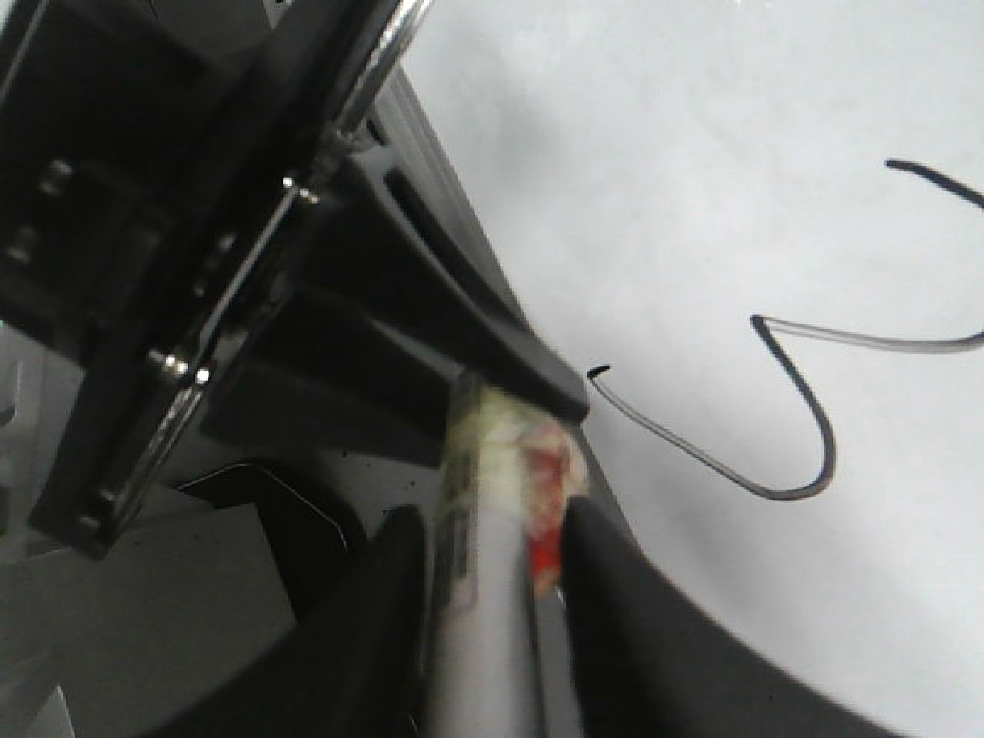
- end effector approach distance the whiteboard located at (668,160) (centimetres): 13.7
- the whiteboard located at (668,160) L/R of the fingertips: right
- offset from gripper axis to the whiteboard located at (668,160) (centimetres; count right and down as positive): (5.3, -4.5)
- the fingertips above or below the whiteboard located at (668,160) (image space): below
